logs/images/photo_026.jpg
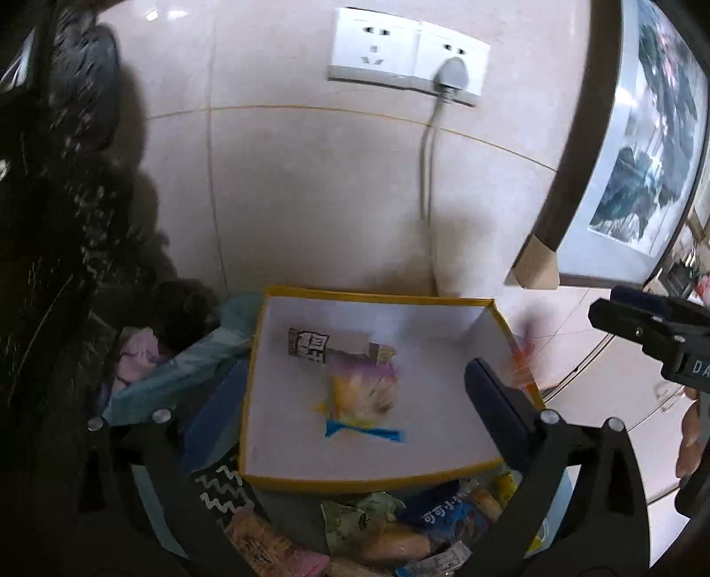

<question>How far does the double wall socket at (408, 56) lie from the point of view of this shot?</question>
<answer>8 inches.</answer>
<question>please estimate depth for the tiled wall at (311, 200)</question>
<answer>12 inches.</answer>
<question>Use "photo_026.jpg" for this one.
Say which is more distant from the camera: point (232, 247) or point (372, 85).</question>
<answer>Point (232, 247).</answer>
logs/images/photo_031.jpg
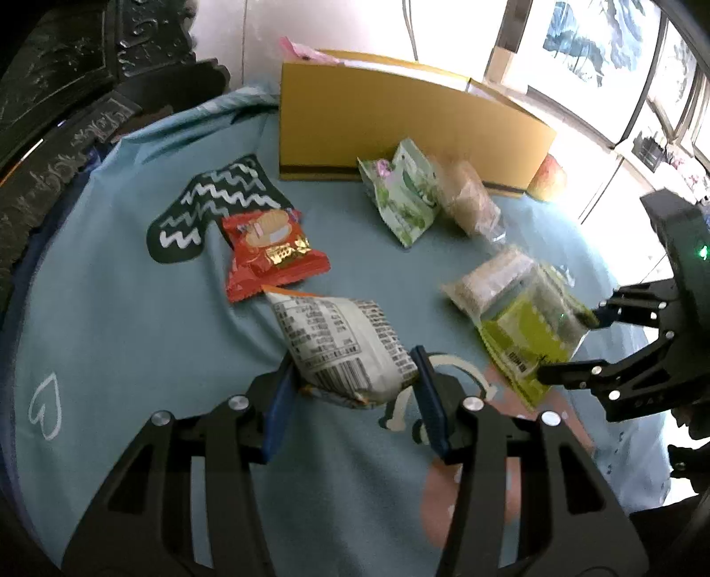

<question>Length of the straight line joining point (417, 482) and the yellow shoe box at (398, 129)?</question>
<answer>11 inches.</answer>
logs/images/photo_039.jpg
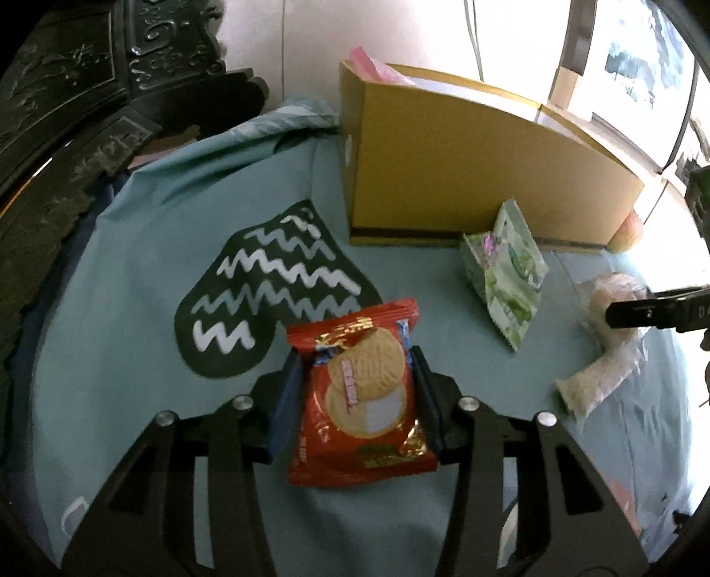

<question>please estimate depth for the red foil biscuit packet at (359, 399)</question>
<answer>4 inches.</answer>
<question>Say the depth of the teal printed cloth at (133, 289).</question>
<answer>6 inches.</answer>
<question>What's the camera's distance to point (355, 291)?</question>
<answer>7 inches.</answer>
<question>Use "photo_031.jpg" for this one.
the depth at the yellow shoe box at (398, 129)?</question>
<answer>9 inches.</answer>
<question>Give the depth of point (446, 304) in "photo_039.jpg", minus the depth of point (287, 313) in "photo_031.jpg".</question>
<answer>3 inches.</answer>
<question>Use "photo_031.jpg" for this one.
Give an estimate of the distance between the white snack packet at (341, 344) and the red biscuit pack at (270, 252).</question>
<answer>4 inches.</answer>
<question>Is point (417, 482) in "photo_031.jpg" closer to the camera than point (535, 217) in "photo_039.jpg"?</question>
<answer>Yes.</answer>
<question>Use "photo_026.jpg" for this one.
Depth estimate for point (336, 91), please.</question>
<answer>9 inches.</answer>
